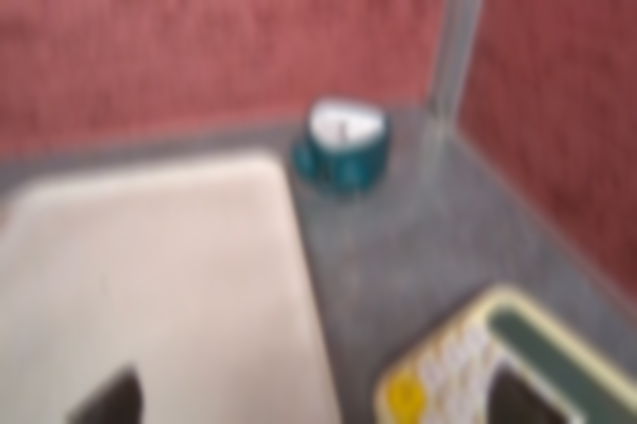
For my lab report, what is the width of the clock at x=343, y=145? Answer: 90 mm
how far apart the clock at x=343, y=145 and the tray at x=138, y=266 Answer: 199 mm
